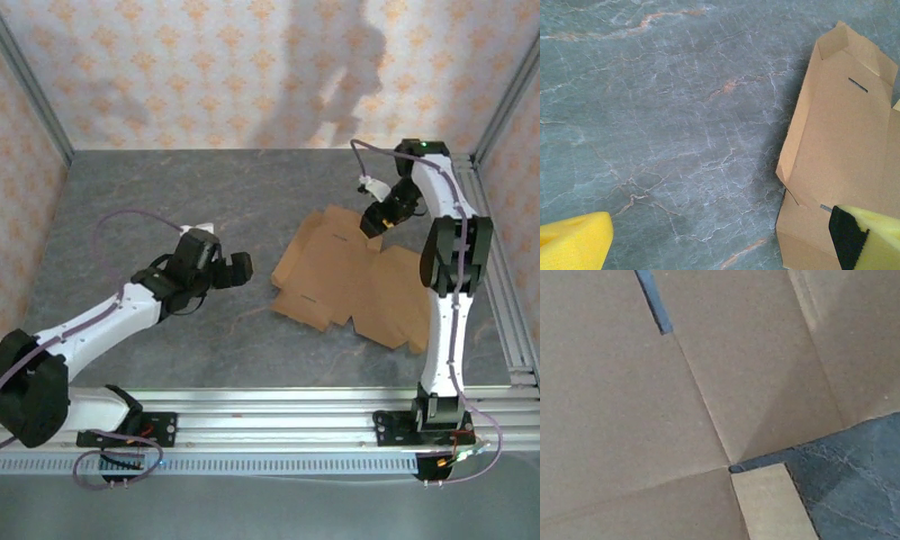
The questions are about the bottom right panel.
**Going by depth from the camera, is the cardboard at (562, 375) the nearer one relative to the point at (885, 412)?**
no

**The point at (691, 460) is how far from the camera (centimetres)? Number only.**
15.4

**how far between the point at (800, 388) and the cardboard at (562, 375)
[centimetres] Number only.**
8.6

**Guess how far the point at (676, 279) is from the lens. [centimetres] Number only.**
14.0

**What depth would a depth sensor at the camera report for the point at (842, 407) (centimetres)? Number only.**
13.6

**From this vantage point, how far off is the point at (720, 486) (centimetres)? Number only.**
15.3

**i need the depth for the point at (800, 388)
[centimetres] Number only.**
13.8

